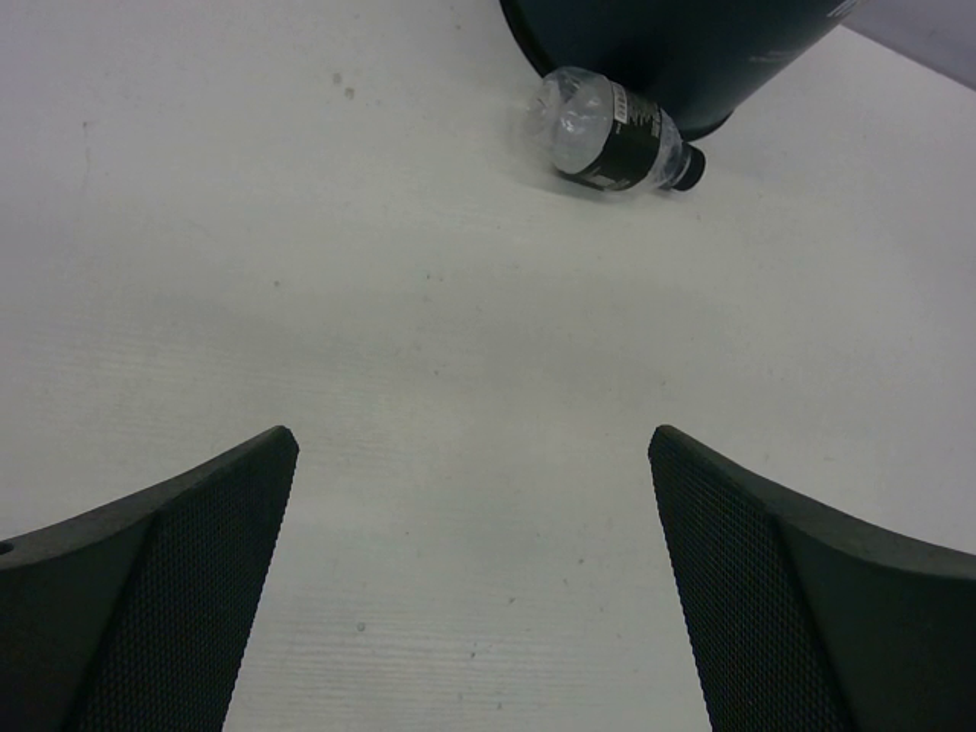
Depth-wise, along the approach, the black label lies in front of the fingers by 261 millimeters.
To bring the tool in line with the black label, nudge it right.
